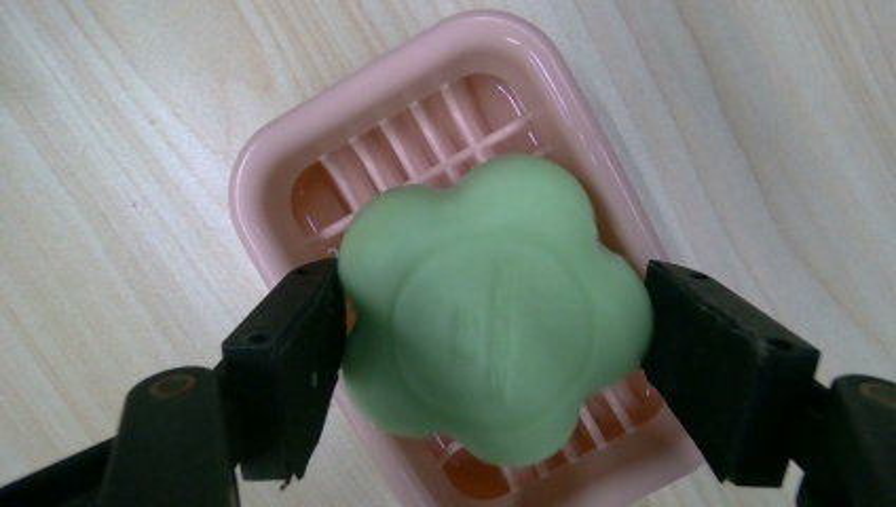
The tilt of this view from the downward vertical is 6 degrees.
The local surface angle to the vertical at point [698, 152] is 90 degrees.
